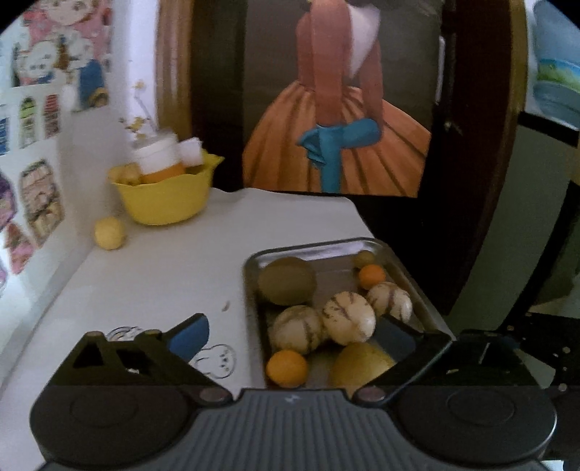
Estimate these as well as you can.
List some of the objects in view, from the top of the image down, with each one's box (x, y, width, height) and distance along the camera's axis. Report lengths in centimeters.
white plastic jar: [132, 131, 53, 52], 38.3 cm
yellow basket: [111, 151, 113, 74], 40.0 cm
yellow round fruit: [121, 163, 21, 23], 40.3 cm
yellow round fruit: [108, 166, 17, 17], 40.2 cm
yellow round fruit: [94, 217, 32, 33], 35.0 cm
metal tray: [244, 238, 207, 151], 36.7 cm
brown kiwi fruit: [258, 257, 58, 49], 28.2 cm
orange fruit: [358, 264, 28, 26], 30.6 cm
striped white melon: [366, 282, 47, 41], 25.3 cm
striped white melon: [322, 292, 54, 54], 22.3 cm
striped white melon: [270, 305, 55, 50], 23.0 cm
yellow round fruit: [330, 343, 65, 54], 18.1 cm
orange fruit: [266, 350, 42, 38], 20.4 cm

